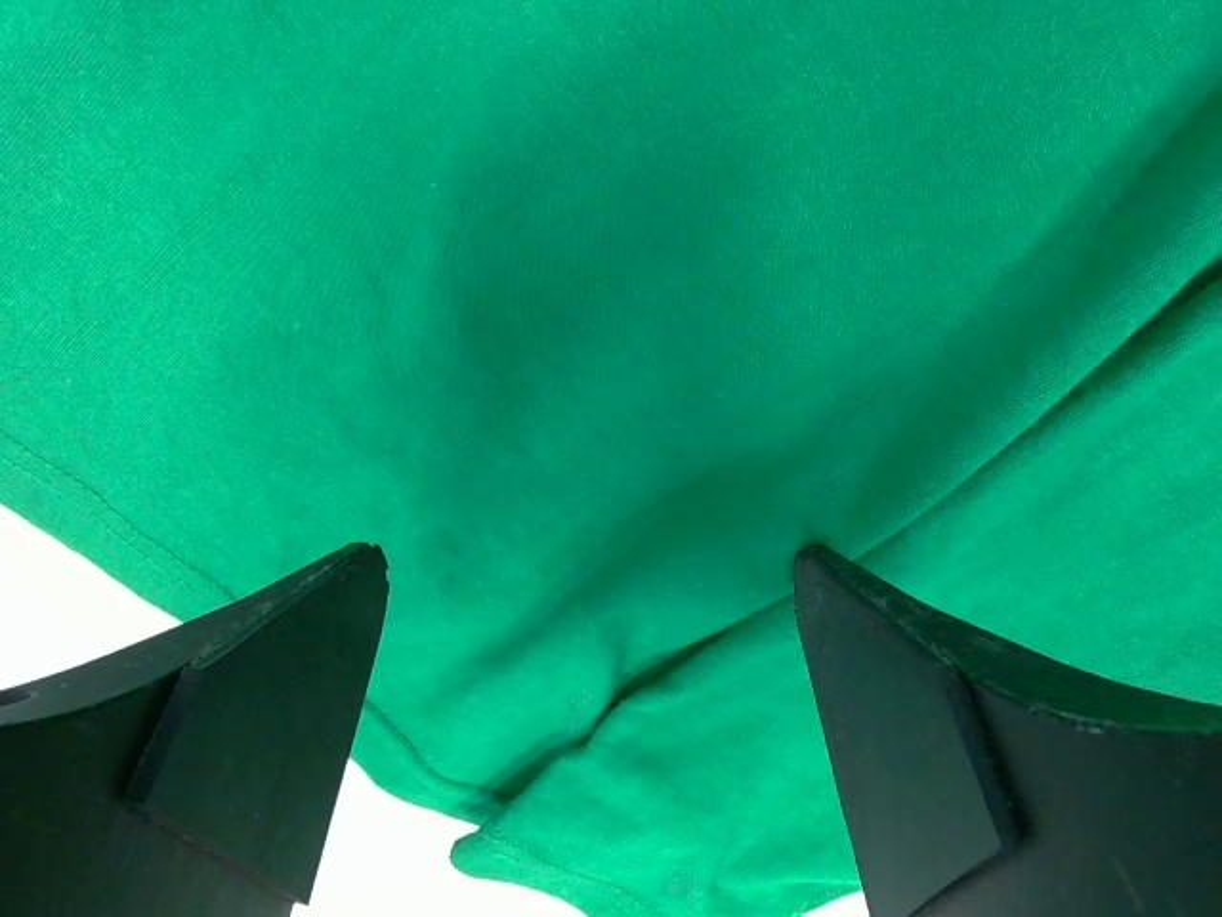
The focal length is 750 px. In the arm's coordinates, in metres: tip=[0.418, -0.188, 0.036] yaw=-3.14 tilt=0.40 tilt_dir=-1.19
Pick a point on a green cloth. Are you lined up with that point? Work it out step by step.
Green cloth: at (592, 306)
Where the gripper would land: (601, 505)
Offset right in the picture ≈ -0.001 m
Offset up in the picture ≈ 0.045 m
Picture right, in the arm's axes = (cos(yaw), sin(yaw)) = (cos(-3.14), sin(-3.14)) = (-1.000, -0.002)
Picture up, in the arm's axes = (-sin(yaw), cos(yaw)) = (0.002, -1.000)
Move = offset right × picture right + offset up × picture up = -0.001 × (-1.000, -0.002) + 0.045 × (0.002, -1.000) = (0.001, -0.045) m
Target = tip + move = (0.418, -0.188) + (0.001, -0.045) = (0.419, -0.233) m
Distance to move = √(0.001² + (-0.045)²) = 0.045 m
Lined up (within 0.02 m)? 0.045 ≥ 0.02, so no
